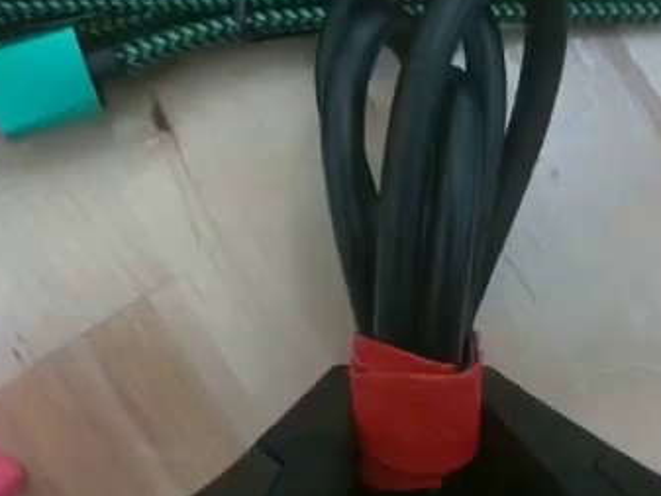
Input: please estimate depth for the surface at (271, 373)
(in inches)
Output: 4.1 inches
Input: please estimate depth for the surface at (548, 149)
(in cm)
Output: 10.6 centimetres
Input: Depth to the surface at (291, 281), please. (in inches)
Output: 4.1 inches
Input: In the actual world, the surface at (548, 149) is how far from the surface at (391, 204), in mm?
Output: 40 millimetres
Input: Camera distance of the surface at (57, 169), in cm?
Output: 10.7 centimetres
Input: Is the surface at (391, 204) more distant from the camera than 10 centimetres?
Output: no
